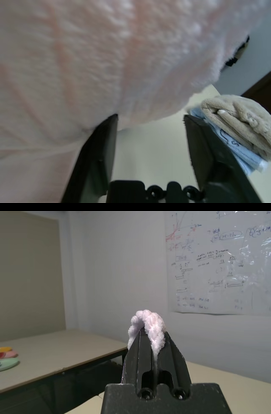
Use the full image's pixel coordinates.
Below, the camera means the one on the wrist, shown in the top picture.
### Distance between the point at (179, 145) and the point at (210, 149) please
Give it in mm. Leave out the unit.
226

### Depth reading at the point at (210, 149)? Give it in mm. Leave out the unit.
79

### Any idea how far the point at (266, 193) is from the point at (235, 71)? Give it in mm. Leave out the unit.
1512

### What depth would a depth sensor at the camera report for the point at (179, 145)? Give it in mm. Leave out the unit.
295

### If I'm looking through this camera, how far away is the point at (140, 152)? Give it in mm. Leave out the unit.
240

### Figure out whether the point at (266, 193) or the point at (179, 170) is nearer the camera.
point at (179, 170)

